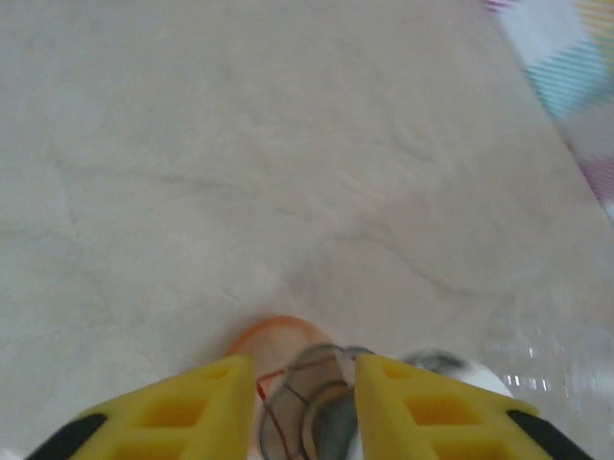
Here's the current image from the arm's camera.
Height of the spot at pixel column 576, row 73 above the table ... 0.048 m
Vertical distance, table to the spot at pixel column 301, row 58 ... 0.000 m
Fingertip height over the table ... 0.196 m
